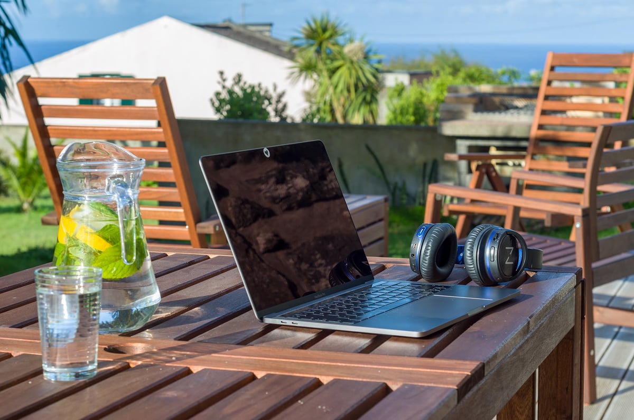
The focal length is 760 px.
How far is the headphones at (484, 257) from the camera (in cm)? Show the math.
Edge pixels: (409, 253), (542, 256)
Physical size ≈ 23.6 cm
Size in the image = √((542 − 409)² + (256 − 253)²) = 133 px
Depth = focal length × physical size ÷ size in the image = 760 × 23.6 ÷ 133 = 134.9 cm
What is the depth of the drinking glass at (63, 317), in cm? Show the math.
Edge pixels: (68, 266), (68, 381)
Physical size ≈ 13.4 cm
Size in the image = 381 − 266 = 115 px
Depth = focal length × physical size ÷ size in the image = 760 × 13.4 ÷ 115 = 88.6 cm
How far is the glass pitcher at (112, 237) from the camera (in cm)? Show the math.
Edge pixels: (91, 141), (113, 333)
Physical size ≈ 26.9 cm
Size in the image = √((113 − 91)² + (333 − 141)²) = 193 px
Depth = focal length × physical size ÷ size in the image = 760 × 26.9 ÷ 193 = 105.9 cm
